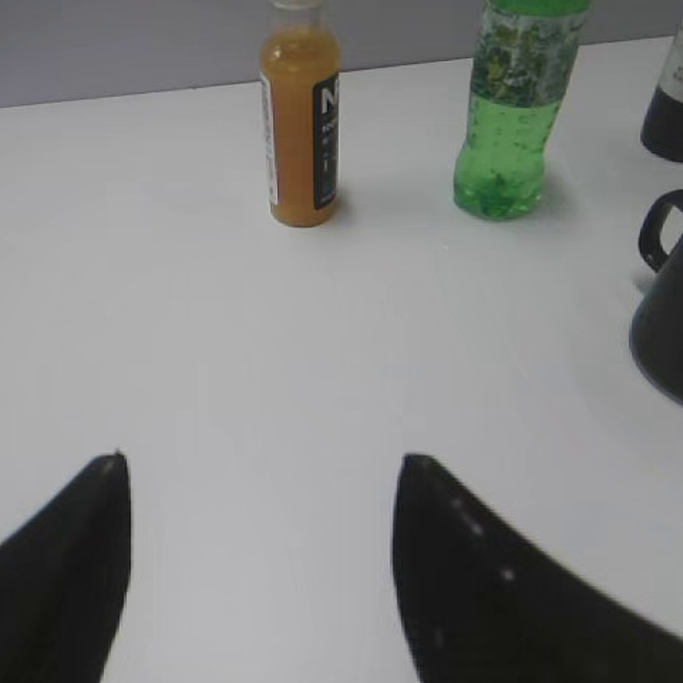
1. Looking at this image, if the gripper moves 500 mm forward, will the fingertips stop short of the mug seen at (670,292)?
No.
2. Is 200 mm forward too short, in the sense that the gripper's fingertips would stop short of the juice bottle seen at (299,121)?
Yes.
3. Relative to the photo, should the mug seen at (670,292) be pushed down or up so it arrives at the juice bottle seen at (299,121)?
up
4. The juice bottle seen at (299,121) stays put; if you carried the sprite seen at (512,113) there, would you move it right or left across the image?
left
5. Locate the mug seen at (670,292) first; is the sprite seen at (512,113) on its left or right side in the image?
left
6. In image coordinates, must the sprite seen at (512,113) move up or down to reach the mug seen at (670,292)?
down
